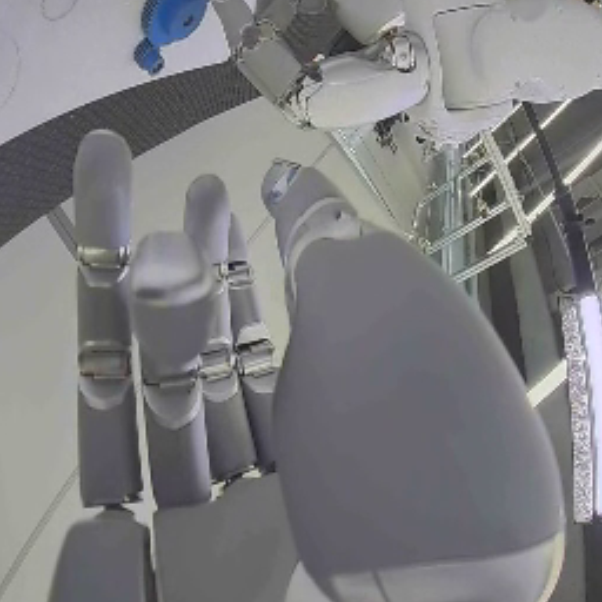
[INFO] the spot at pixel (175, 109) distance from lens: 0.380 m
[INFO] deeper object, the spot at pixel (62, 473) vs the spot at pixel (116, 118): the spot at pixel (62, 473)
[INFO] the spot at pixel (598, 370) distance from lens: 0.443 m
[INFO] farther of the spot at pixel (516, 288) and the spot at pixel (43, 104): the spot at pixel (516, 288)
[INFO] depth of the spot at pixel (179, 111): 0.398 m
